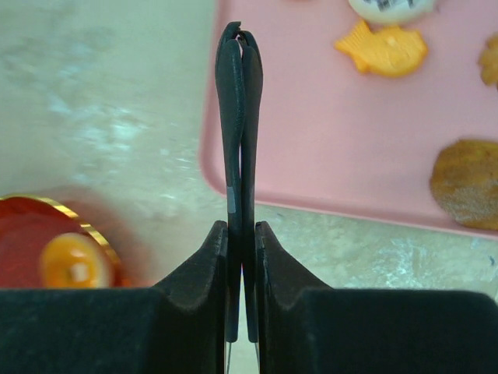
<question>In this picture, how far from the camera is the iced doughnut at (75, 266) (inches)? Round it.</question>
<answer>Estimated at 11 inches.</answer>
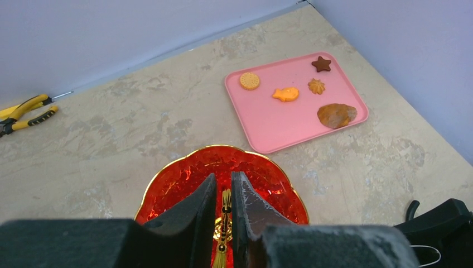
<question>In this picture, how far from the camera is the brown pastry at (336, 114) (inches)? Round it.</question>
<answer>Estimated at 21 inches.</answer>
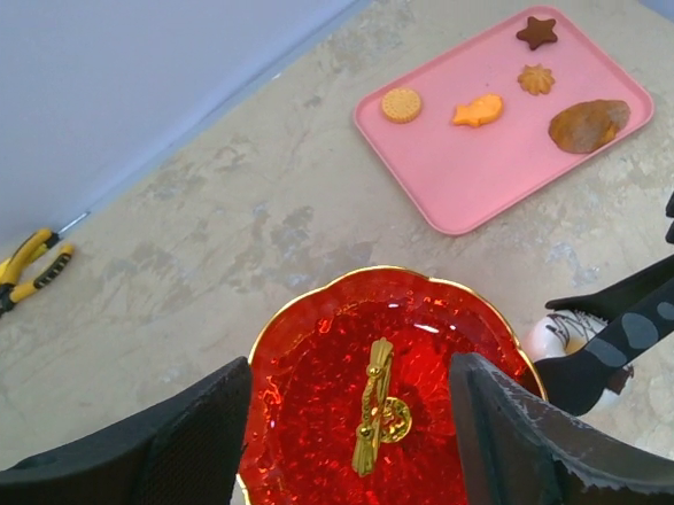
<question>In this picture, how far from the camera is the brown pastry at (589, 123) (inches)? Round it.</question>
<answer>Estimated at 22 inches.</answer>
